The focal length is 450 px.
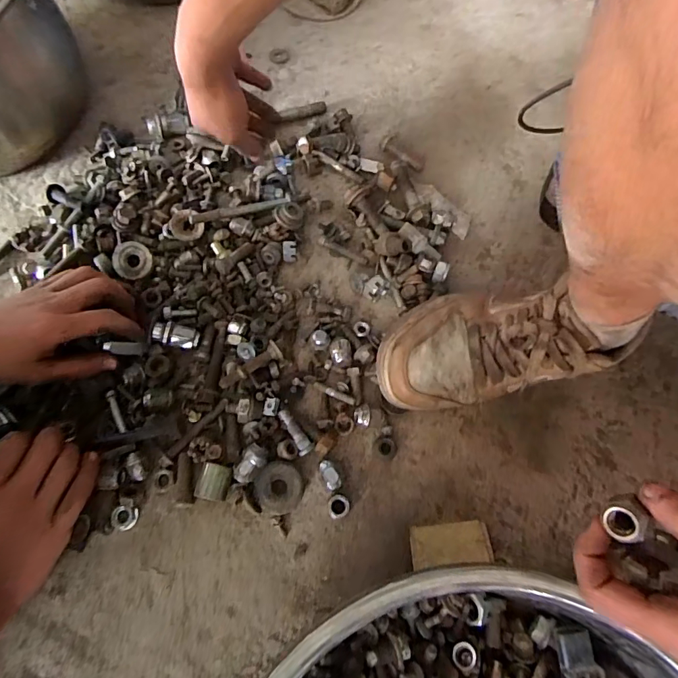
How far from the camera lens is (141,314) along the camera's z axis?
456mm

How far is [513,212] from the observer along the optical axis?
0.533 m

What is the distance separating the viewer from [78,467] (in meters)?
0.368

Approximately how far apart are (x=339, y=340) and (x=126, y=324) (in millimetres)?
197

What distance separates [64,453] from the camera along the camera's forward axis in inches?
14.58

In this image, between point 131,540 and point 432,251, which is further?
point 432,251

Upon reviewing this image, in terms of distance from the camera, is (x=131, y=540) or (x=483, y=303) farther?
(x=483, y=303)

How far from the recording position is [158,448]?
40.7 cm

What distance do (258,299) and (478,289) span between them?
241mm

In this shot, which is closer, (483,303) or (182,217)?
(483,303)

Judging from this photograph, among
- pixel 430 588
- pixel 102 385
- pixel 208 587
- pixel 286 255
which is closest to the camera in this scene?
pixel 430 588

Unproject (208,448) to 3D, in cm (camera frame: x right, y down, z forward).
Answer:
(-11.5, 9.7, 40.0)

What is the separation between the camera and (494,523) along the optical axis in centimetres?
41.7

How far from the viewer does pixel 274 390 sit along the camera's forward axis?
431 mm

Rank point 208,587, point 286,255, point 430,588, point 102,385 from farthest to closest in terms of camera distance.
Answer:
point 286,255 → point 102,385 → point 208,587 → point 430,588

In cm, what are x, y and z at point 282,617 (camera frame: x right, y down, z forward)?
(-4.6, 22.7, 36.9)

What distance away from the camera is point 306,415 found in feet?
1.417

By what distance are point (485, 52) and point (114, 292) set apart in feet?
1.922

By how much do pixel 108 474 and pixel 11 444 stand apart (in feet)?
0.244

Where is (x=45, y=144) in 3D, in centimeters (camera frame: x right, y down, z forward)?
(-33.7, -22.3, 51.8)

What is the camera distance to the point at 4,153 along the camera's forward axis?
1.586 feet

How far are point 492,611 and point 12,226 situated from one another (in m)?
0.595

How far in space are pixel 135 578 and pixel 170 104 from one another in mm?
525
